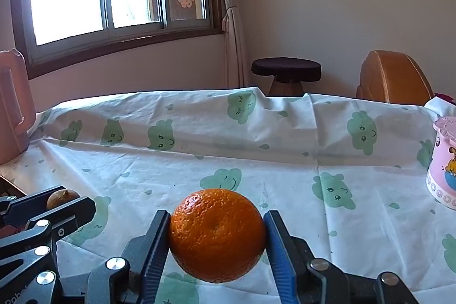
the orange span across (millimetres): 43
